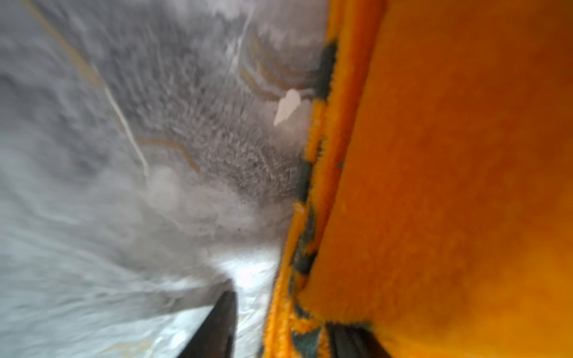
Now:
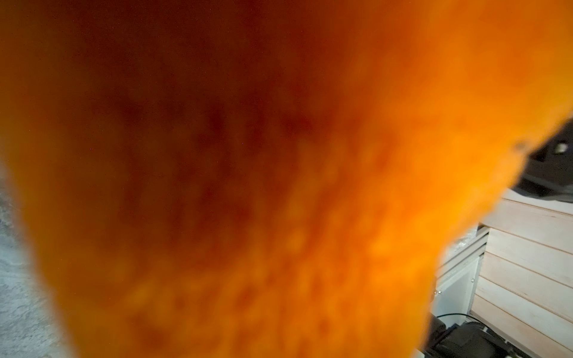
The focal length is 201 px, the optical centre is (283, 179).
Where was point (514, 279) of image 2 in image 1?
out of view
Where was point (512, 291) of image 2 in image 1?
out of view
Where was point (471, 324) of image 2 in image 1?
out of view
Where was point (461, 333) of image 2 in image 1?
out of view
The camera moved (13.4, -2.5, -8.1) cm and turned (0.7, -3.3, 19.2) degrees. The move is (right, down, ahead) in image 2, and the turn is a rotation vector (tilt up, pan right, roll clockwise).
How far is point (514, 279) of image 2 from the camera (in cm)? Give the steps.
In image 1: out of view, so can't triangulate
Depth: about 48.5 cm
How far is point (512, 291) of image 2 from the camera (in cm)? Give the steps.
In image 1: out of view, so can't triangulate
Depth: about 49.3 cm
